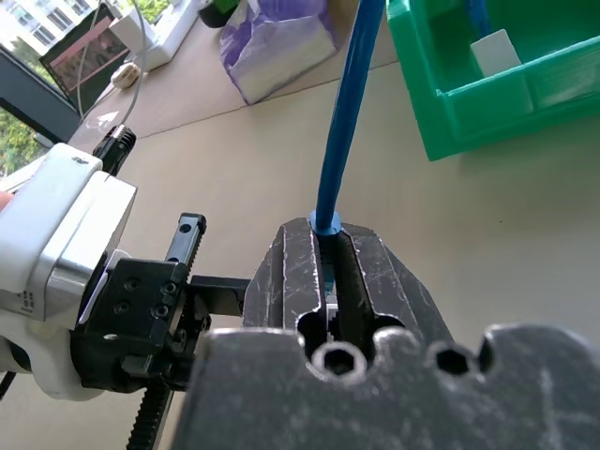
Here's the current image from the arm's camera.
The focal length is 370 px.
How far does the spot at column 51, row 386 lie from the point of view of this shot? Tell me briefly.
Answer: Roughly 0.127 m.
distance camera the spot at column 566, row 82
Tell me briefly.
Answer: Its depth is about 0.145 m.
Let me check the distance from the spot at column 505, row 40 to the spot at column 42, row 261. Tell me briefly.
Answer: About 0.213 m.
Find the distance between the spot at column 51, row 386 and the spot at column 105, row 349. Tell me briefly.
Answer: They're about 0.027 m apart.
